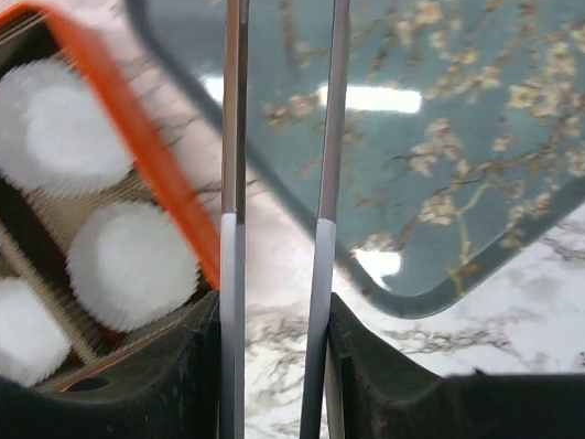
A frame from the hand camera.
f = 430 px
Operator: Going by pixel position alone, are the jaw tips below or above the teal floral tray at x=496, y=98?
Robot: below
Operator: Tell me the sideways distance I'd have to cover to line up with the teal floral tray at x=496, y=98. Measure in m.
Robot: 0.142 right
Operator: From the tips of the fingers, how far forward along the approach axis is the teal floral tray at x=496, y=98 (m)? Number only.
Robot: 0.178
